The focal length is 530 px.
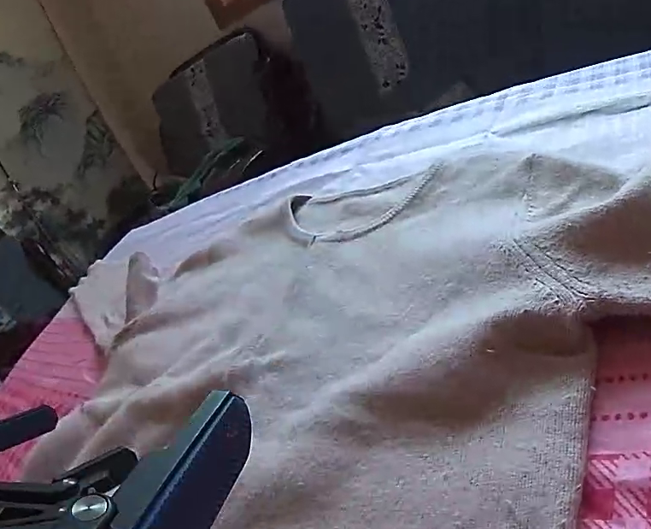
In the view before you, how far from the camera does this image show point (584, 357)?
0.207 metres

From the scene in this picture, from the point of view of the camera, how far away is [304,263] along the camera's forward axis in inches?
16.86

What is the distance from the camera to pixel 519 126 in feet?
1.409

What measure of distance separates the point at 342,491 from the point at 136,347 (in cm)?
31.0

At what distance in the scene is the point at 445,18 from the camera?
47.35 inches

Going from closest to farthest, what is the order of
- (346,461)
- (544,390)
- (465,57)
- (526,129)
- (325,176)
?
(544,390) → (346,461) → (526,129) → (325,176) → (465,57)

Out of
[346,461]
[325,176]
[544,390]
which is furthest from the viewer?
[325,176]

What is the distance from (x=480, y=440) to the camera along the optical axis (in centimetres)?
20.3

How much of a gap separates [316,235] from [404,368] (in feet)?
0.743

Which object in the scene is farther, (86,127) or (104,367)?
(86,127)

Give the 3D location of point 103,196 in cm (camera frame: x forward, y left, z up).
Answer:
(218.0, 100.0, 28.0)

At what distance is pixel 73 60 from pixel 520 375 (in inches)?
93.48

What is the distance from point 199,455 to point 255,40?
1.775 m

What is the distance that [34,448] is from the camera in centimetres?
41.2

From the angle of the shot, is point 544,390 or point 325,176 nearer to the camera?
point 544,390

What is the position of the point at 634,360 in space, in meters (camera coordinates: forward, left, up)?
(0.195, -0.130, -0.043)

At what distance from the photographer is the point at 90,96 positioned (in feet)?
6.859

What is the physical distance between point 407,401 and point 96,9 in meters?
2.386

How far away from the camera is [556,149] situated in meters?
0.365

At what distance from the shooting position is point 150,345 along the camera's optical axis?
0.457m

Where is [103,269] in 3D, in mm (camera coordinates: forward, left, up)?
(831, 377, -11)

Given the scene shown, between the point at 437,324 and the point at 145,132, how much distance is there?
2.288 m

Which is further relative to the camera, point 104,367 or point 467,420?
point 104,367
